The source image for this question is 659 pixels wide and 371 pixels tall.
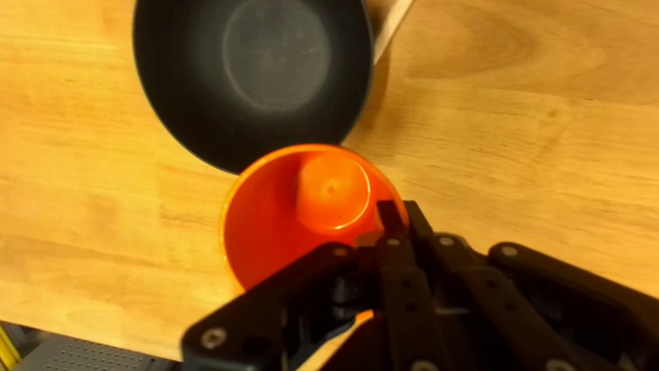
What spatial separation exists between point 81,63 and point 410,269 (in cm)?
38.2

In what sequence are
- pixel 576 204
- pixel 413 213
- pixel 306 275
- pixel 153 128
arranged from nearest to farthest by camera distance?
pixel 306 275 < pixel 413 213 < pixel 576 204 < pixel 153 128

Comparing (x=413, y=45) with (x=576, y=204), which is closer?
(x=413, y=45)

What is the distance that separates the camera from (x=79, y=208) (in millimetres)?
418

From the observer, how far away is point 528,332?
0.08 metres

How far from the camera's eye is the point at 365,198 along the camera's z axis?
8.30 inches

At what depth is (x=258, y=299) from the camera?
97mm

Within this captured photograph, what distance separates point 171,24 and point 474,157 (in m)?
0.26

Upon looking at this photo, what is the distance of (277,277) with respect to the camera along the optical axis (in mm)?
107

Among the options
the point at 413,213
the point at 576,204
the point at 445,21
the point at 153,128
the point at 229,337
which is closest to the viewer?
the point at 229,337

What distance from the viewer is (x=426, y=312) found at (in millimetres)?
87

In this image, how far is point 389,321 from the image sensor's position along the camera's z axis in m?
0.08

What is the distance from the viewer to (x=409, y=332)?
0.08 metres

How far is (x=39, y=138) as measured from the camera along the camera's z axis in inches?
15.45

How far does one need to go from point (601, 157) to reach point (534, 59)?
0.10 metres

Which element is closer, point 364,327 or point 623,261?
point 364,327

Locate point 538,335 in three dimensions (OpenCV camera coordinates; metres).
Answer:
(0.042, 0.030, 0.077)

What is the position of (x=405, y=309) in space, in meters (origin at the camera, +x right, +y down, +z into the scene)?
(0.017, 0.028, 0.087)

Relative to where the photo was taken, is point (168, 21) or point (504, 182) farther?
point (504, 182)

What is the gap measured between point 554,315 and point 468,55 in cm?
23.4

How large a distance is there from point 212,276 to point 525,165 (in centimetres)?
33.4

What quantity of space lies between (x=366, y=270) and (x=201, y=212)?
30.7cm

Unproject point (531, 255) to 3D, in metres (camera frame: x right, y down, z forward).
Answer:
(0.063, 0.021, 0.119)
